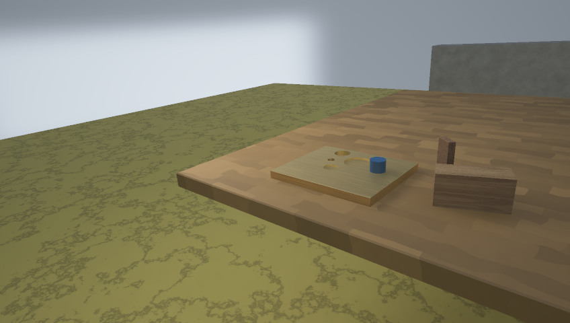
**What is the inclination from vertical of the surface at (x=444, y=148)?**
Roughly 0 deg

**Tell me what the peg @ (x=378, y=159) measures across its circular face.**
Roughly 2.6 cm

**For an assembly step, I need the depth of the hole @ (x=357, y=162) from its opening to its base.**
Roughly 0.4 cm

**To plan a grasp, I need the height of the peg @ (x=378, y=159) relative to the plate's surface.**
Roughly 2.0 cm

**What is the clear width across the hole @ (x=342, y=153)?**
Roughly 3.0 cm

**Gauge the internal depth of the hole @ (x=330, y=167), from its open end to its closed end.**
Roughly 0.3 cm

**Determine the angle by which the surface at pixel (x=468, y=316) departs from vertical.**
Roughly 90 deg

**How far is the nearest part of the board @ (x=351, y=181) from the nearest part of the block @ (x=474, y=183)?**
Roughly 5.3 cm

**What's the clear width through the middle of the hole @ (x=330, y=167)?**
Roughly 2.5 cm

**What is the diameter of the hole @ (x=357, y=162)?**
Roughly 4.8 cm

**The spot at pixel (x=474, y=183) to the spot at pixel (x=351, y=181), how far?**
Roughly 16.8 cm

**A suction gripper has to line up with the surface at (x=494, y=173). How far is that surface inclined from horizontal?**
Roughly 0 deg

